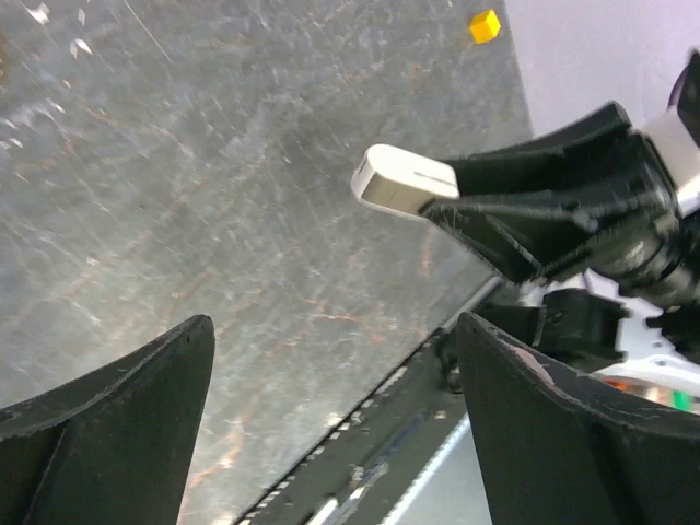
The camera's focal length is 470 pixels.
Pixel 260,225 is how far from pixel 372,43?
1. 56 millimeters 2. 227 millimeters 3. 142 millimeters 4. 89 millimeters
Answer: 2
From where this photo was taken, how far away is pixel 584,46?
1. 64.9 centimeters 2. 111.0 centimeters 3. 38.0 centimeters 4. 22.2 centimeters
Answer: 1
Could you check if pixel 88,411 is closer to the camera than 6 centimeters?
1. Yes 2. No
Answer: 2
